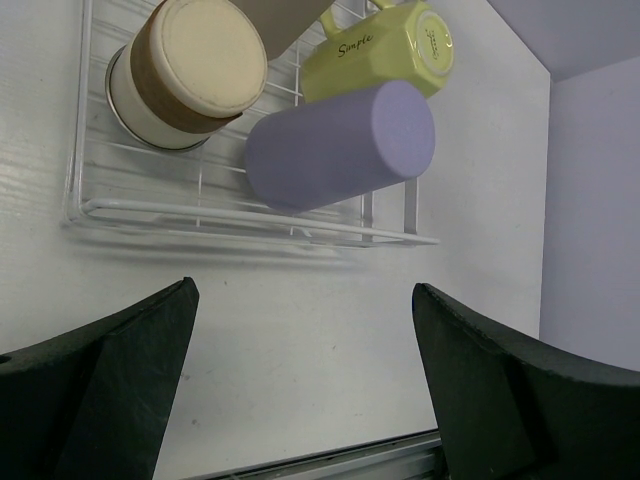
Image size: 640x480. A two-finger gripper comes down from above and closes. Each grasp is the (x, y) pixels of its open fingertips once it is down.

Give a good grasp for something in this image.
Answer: [[345, 75], [381, 202]]

